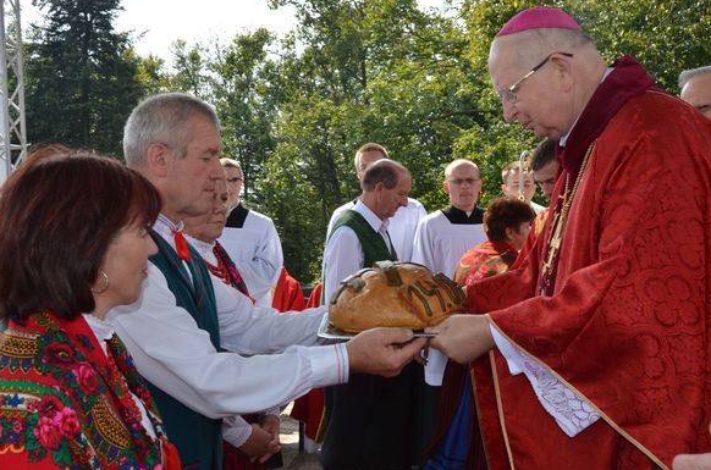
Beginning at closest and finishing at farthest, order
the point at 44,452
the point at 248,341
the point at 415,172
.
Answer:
the point at 44,452 → the point at 248,341 → the point at 415,172

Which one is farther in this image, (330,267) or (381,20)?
(381,20)

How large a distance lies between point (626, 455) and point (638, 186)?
0.85m

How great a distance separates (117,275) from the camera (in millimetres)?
2012

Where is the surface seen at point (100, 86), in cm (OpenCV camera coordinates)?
(-1099, -643, 3414)

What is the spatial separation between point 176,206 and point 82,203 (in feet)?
3.25

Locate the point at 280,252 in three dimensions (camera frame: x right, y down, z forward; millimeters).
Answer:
(-681, 155, 7200)

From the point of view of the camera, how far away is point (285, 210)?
30.4 metres

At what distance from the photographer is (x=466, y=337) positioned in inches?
107

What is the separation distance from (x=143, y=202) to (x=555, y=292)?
1.50 meters

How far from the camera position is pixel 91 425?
73.2 inches

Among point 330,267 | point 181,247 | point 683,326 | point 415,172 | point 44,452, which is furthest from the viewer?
point 415,172

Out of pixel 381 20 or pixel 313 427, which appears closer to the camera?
pixel 313 427

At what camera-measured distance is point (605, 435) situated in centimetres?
253

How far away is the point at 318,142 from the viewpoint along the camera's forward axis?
2832 centimetres

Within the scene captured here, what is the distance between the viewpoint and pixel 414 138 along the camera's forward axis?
2196 centimetres

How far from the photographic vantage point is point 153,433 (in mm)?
2133

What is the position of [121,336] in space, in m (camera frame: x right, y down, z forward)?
(-0.76, 0.33, 2.56)

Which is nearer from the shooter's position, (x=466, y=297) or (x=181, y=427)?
(x=181, y=427)

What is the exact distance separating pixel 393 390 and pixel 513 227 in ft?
4.56

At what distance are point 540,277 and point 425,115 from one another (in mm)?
18787

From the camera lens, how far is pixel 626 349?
7.90 ft

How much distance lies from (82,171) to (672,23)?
14503 millimetres
